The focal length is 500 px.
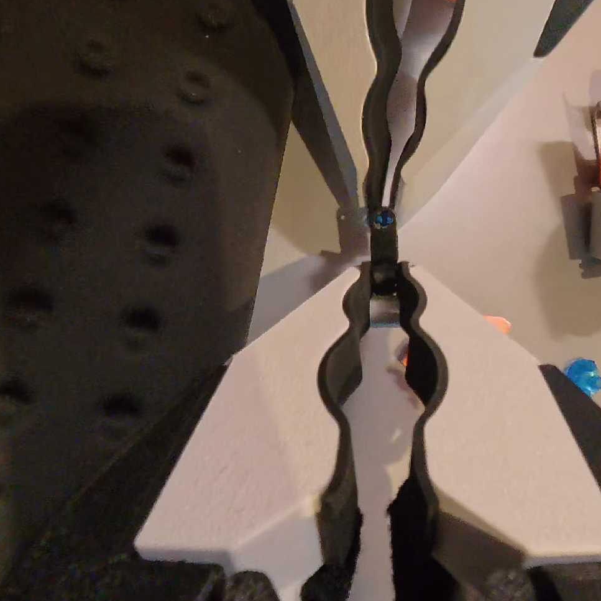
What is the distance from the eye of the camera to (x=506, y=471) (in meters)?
0.069

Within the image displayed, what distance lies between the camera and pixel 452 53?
0.113 meters

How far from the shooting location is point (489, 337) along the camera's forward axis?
9.6 cm

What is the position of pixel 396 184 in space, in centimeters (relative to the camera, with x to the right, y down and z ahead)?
(2.9, -3.2, 14.0)

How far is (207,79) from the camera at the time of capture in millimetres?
142

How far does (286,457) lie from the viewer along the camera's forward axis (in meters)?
0.076

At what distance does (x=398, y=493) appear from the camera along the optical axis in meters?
0.163

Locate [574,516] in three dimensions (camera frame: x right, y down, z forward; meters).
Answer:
(0.038, 0.029, 0.061)

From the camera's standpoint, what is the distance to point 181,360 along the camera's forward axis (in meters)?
0.135

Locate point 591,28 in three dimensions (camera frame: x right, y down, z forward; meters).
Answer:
(0.122, -0.113, 0.193)

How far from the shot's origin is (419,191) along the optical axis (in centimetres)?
14.1

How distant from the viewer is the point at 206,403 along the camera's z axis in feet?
0.291
